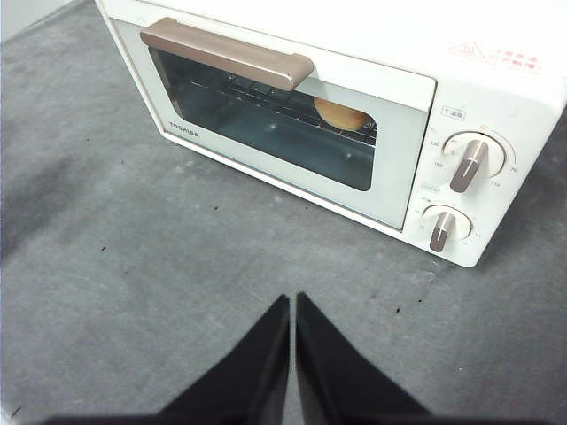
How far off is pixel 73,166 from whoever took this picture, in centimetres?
Approximately 49.5cm.

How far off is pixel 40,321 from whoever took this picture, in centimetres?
Approximately 37.7cm.

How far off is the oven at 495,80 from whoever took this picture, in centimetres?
Approximately 21.1cm.

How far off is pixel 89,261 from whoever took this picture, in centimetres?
Approximately 41.2cm.

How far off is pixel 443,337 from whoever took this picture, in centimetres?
Approximately 33.7cm.

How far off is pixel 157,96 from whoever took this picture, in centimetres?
Approximately 42.1cm.

